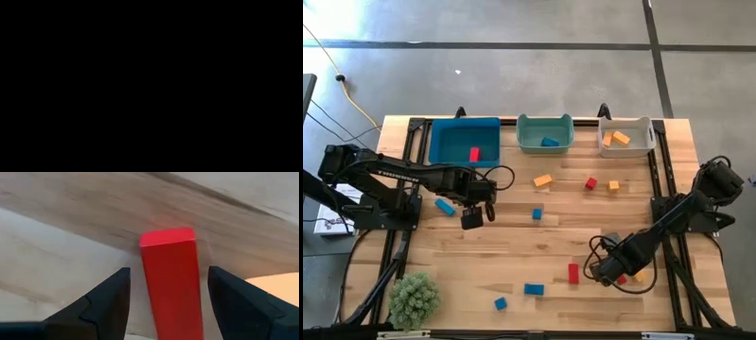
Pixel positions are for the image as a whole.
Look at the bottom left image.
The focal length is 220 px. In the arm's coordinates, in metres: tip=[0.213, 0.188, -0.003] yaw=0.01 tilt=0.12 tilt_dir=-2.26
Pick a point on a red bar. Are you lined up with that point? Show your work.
Red bar: pixel (171, 285)
Where the gripper would land: (171, 275)
Gap right in the picture ≈ 0.000 m
Gap up in the picture ≈ 0.000 m
Picture right, in the arm's axes = (cos(yaw), sin(yaw)) = (cos(0.01), sin(0.01)) = (1.000, 0.010)
Picture up, in the arm's axes = (-sin(yaw), cos(yaw)) = (-0.010, 1.000)
Move = gap right * picture right + gap up * picture up = 0.000 * (1.000, 0.010) + 0.000 * (-0.010, 1.000) = (0.000, 0.000) m
Target = tip + move = (0.213, 0.188) + (0.000, 0.000) = (0.213, 0.188) m
Length of the move = sqrt(0.000^2 + 0.000^2) = 0.000 m
Lined up (within 0.02 m)? 0.000 < 0.02, so yes
